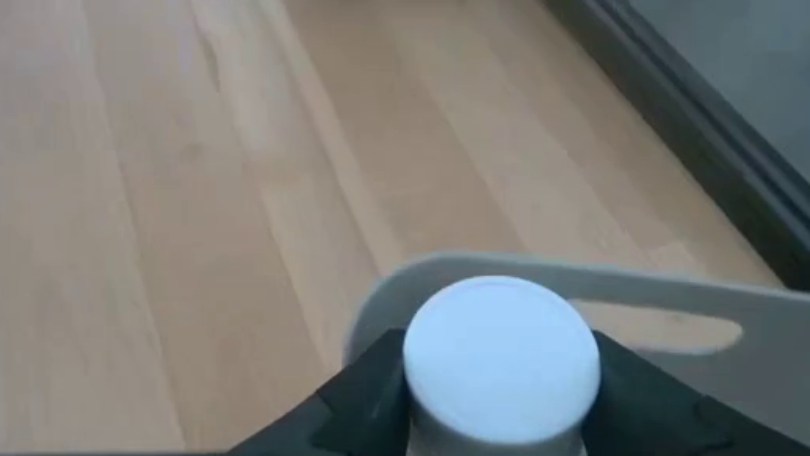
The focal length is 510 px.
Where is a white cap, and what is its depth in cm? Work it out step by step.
Position in the image: (499, 343)
Edge pixels: (410, 389), (598, 366)
Size in the image = √((598 − 410)² + (389 − 366)²) = 189 px
True size ≈ 3.5 cm
Distance from the camera = focal length × true size ÷ size in the image = 510 × 3.5 ÷ 189 = 9.4 cm
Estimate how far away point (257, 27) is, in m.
0.262
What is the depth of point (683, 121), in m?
0.245
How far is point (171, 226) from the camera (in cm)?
19.8
